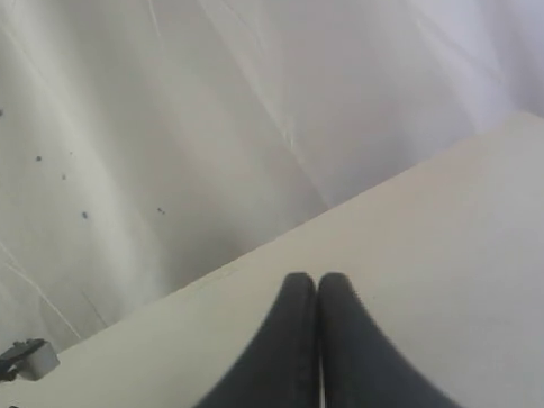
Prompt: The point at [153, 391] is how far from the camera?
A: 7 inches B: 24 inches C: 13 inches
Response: B

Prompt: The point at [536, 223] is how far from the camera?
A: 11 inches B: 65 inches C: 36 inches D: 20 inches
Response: D

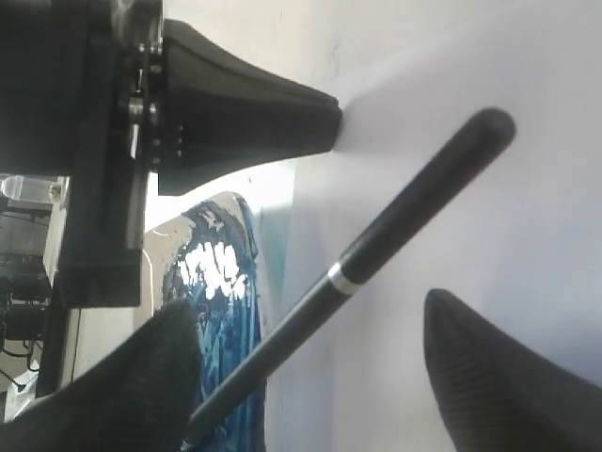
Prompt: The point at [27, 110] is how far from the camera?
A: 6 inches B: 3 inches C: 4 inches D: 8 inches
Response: A

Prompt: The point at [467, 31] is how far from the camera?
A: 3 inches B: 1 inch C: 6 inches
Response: C

